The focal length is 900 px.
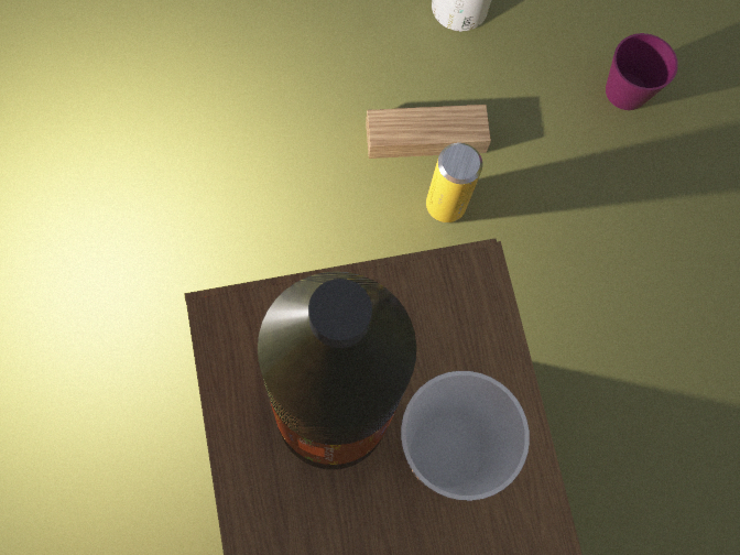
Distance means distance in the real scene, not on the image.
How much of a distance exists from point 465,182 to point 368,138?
19.0 centimetres

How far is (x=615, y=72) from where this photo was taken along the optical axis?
118.0 cm

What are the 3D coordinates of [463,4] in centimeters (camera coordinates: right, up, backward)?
(12.4, 36.2, -120.2)

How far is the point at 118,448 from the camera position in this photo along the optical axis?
107.1 cm

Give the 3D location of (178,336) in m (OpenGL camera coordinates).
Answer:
(-0.237, -0.073, -1.116)

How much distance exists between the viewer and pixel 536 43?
1.268 meters

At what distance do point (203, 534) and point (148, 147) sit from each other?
1.648 ft

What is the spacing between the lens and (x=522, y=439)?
2.044ft

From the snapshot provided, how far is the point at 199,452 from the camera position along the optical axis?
1.075 meters

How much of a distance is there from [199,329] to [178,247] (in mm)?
436

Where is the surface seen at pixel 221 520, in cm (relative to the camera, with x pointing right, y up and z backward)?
(-11.4, -18.6, -69.1)

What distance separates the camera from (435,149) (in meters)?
1.189

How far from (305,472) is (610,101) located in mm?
769

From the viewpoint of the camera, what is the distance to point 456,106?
1.190 meters

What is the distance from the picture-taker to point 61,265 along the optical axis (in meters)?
1.135

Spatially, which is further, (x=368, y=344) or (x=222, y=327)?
(x=222, y=327)

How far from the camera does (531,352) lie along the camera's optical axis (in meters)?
1.132

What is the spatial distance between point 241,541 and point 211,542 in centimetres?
38.2

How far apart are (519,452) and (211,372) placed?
255 millimetres
